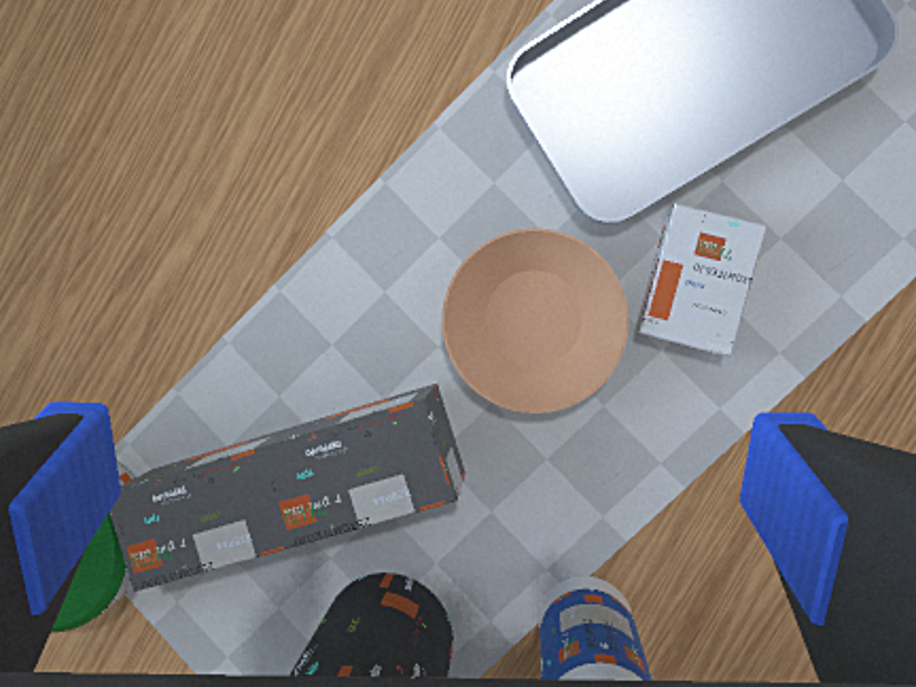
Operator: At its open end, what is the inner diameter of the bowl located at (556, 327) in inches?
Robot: 3.3 inches.
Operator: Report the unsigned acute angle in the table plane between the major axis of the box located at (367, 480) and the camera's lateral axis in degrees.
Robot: 18°.
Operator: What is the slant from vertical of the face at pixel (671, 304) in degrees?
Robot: 90°.
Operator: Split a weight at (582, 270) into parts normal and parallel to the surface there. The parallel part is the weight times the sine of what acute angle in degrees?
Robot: 44°.
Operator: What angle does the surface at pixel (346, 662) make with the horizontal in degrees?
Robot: 90°.
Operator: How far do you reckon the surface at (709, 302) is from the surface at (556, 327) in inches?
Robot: 2.8 inches.
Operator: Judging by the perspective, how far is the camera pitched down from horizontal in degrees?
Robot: 82°.
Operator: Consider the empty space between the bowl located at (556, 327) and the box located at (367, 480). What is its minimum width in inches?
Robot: 0.6 inches.
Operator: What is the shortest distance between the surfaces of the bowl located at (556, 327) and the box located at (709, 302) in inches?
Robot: 0.4 inches.
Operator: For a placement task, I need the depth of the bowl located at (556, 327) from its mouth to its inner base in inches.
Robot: 0.7 inches.
